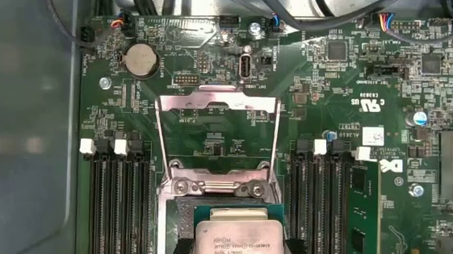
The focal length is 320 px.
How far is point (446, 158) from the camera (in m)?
0.188
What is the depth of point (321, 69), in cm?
20.0
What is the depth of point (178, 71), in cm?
20.3
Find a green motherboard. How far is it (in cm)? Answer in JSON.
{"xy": [369, 211], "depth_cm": 17.0}
